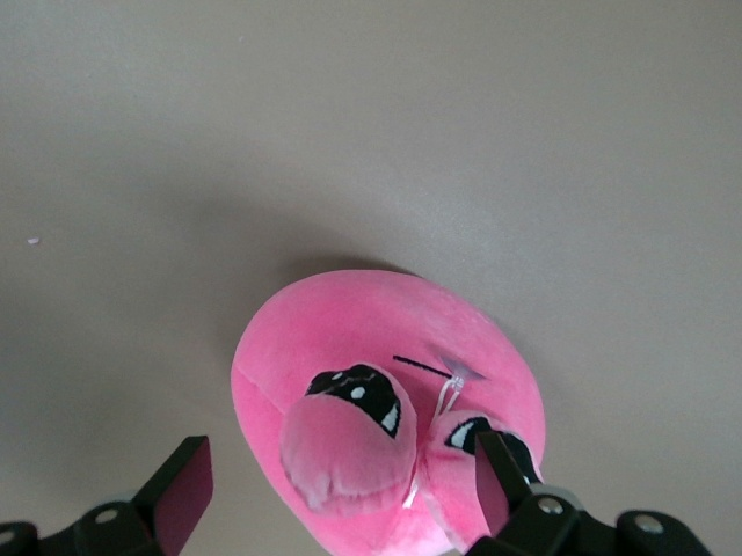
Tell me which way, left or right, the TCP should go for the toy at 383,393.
right
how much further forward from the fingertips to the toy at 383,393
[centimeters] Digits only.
1.1
